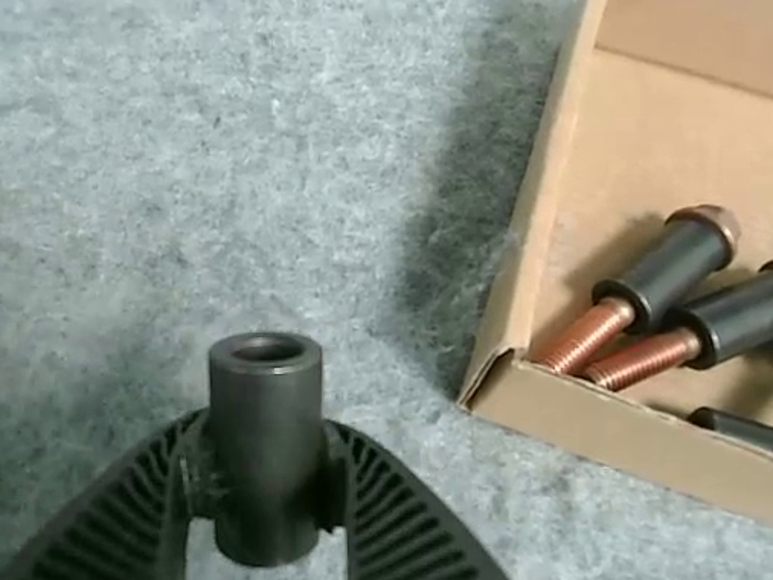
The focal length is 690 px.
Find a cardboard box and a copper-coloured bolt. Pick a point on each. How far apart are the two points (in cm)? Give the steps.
Cardboard box: at (657, 125), depth ≈ 21.9 cm
Copper-coloured bolt: at (694, 248), depth ≈ 18.0 cm
Difference in the image plane ≈ 4.3 cm
Depth difference = 21.9 - 18.0 = 3.9 cm
Distance = √(difference in the image plane² + depth difference²) = √(4.3² + 3.9²) = 5.8 cm
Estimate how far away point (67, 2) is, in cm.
23.3
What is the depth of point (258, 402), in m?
0.105
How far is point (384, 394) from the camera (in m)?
0.172
